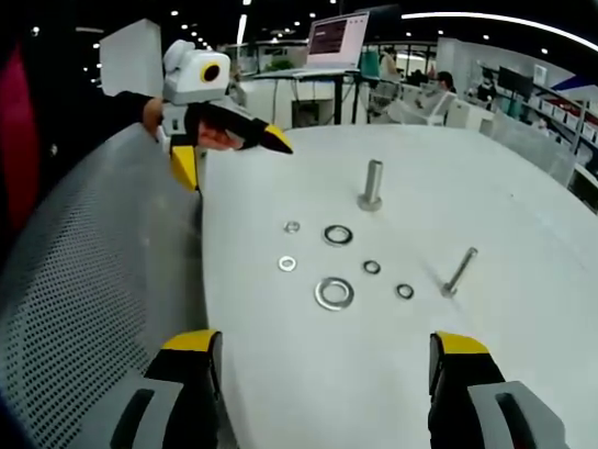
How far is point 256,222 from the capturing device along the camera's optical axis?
0.964ft

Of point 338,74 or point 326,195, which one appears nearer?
point 326,195

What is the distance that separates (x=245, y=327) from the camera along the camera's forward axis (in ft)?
0.59

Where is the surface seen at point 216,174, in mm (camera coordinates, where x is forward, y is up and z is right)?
(416, 96, -156)

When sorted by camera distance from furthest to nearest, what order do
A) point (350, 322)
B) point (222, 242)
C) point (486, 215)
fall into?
point (486, 215) > point (222, 242) > point (350, 322)

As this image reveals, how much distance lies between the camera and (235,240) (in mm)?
268

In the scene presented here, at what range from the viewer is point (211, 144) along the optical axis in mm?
311

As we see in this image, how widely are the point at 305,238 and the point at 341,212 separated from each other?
0.230ft

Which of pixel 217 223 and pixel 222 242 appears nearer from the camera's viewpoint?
pixel 222 242

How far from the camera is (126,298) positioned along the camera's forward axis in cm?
14.3

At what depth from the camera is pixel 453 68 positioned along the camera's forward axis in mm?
3321

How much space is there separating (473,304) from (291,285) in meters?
0.19

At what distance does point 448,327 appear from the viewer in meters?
0.16

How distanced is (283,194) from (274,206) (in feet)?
0.11

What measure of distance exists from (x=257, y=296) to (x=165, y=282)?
94 millimetres

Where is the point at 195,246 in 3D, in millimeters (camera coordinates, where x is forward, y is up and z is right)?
(276, -27, -132)

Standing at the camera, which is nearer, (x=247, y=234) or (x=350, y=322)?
(x=350, y=322)

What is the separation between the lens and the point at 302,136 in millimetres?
570

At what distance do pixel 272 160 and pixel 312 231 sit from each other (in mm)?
228

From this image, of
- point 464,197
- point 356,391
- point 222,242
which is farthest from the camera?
point 464,197

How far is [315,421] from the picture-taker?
11.8 cm

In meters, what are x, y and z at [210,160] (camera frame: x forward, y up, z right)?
(0.470, 0.139, -0.195)

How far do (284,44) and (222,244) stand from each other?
5.04 m
